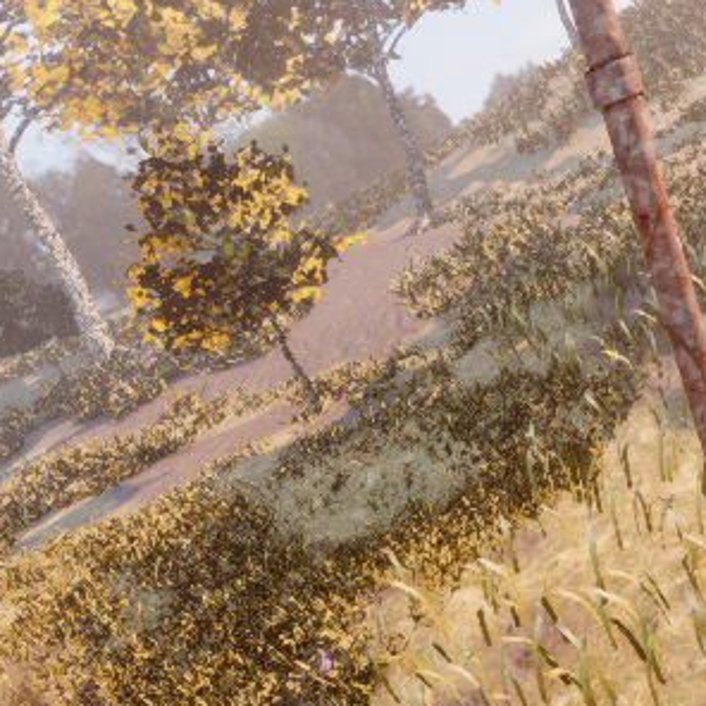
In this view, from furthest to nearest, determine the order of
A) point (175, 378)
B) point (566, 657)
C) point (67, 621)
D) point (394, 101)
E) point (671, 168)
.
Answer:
point (394, 101) → point (175, 378) → point (671, 168) → point (67, 621) → point (566, 657)

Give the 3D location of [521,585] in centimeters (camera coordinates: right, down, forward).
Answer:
(219, 303, 937)

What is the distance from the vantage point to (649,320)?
13.6 meters

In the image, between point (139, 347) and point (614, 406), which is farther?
point (139, 347)

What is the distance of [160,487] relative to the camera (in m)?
20.6

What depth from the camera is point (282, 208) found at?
2041cm

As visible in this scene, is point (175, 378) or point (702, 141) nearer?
point (702, 141)

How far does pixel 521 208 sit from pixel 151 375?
16.5 m

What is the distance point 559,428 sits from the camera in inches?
508

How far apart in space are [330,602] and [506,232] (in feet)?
59.5

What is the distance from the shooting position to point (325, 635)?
35.7 ft

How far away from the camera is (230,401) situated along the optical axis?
2762cm

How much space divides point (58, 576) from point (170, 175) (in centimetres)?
997

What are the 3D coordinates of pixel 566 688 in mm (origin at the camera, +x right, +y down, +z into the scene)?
(2292, 3617, 7561)

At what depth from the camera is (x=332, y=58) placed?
4129 centimetres

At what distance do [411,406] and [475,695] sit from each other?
9.45 metres

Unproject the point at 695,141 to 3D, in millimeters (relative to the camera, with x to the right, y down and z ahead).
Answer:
(11733, -7092, 25535)

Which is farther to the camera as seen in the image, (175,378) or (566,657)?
(175,378)

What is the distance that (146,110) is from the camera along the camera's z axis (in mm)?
42601

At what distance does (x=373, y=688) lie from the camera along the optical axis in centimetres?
898

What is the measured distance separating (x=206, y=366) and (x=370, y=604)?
2342 cm

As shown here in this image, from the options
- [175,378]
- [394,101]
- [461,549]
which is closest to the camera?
[461,549]

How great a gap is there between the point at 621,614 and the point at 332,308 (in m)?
23.7
